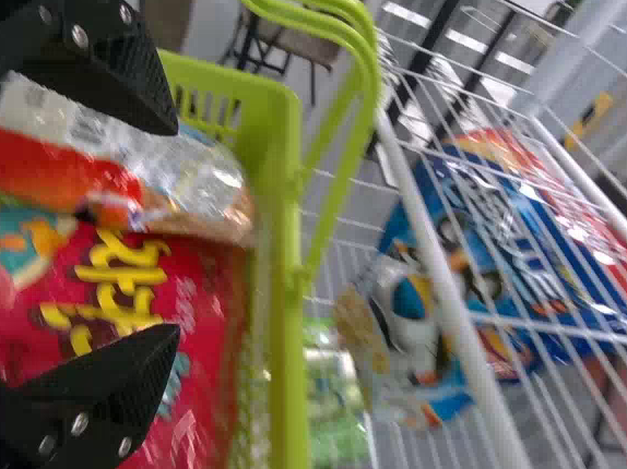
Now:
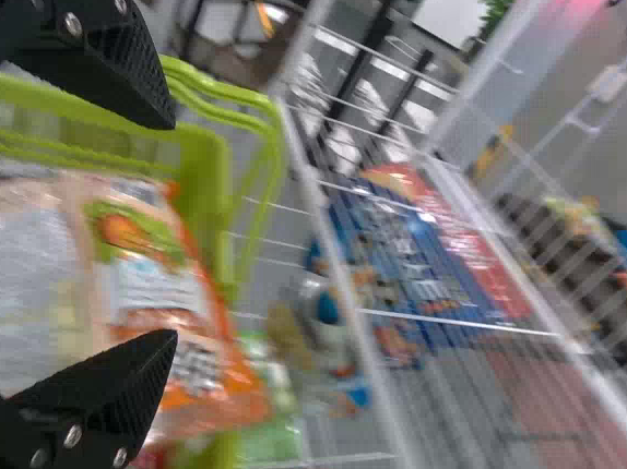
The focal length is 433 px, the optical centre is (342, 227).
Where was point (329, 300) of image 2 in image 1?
[407, 289]
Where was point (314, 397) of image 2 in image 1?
[388, 403]
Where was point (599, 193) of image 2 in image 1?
out of view
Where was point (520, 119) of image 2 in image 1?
[621, 87]
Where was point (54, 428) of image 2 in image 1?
on the gripper
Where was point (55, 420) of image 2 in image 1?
on the gripper
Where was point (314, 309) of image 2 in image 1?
[389, 299]
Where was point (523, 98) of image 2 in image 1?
out of view
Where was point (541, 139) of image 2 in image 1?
out of view
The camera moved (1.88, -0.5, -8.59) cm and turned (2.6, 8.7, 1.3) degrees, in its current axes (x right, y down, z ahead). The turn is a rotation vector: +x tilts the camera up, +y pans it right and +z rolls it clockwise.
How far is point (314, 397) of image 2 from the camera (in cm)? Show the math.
Same point in image 1: (388, 403)
Lens distortion: small
Without the rotation = (388, 403) rotated by (-2.6, -8.7, -1.3) degrees = (327, 425)
Disparity in y = 425 - 397 = 28 px
Pixels from centre = 425 - 227 = 198 px
Depth = (focal length * move down - pixels from centre * move ahead) / disparity = (433 * (-0.5) - 198 * (-8.59)) / 28 = (-216.5 - (-1700.82)) / 28 = 1484.32 / 28 = 53.0 cm
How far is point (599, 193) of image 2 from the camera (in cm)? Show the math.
Same point in image 1: out of view, so can't triangulate
Depth ~ 163.4 cm
